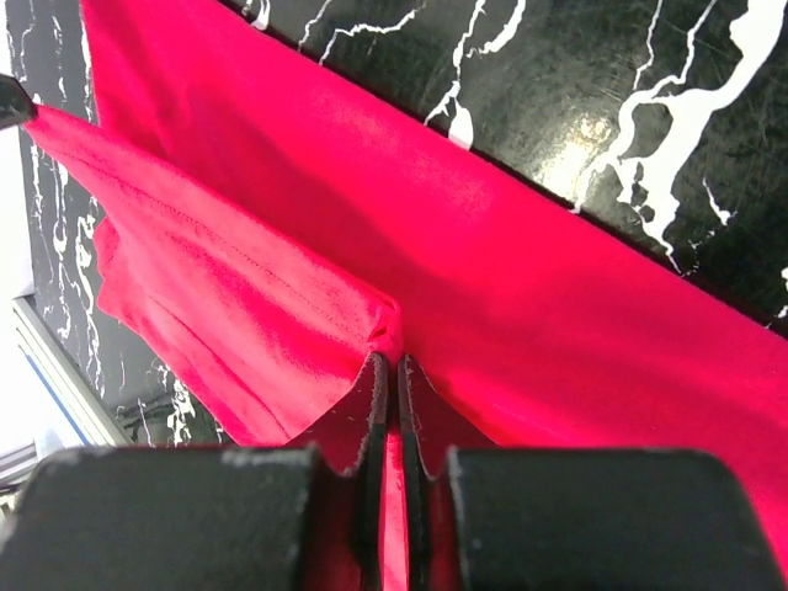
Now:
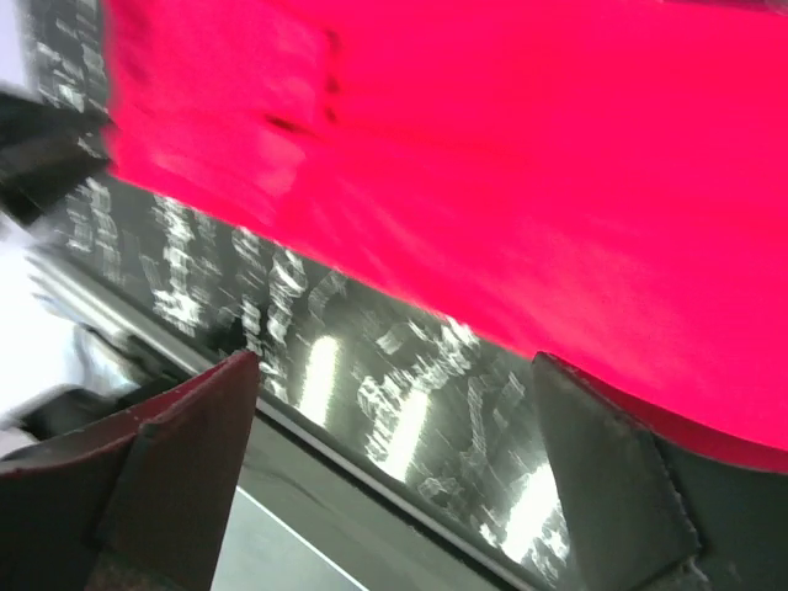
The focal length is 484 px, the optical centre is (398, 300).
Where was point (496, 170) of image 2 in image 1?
out of view
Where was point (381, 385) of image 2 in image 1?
out of view
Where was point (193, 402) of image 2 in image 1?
on the gripper
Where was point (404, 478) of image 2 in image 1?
out of view
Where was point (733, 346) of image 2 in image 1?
out of view
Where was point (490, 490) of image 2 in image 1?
out of view
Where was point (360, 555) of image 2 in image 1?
out of view
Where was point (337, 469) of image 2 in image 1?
out of view
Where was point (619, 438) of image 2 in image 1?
on the gripper
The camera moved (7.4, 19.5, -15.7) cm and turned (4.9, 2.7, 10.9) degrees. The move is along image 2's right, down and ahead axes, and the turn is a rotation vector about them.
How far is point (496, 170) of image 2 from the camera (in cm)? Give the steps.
In image 1: out of view, so can't triangulate
Estimated depth ≈ 28.3 cm
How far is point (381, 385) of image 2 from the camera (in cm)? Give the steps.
In image 1: out of view, so can't triangulate
Estimated depth ≈ 39.6 cm
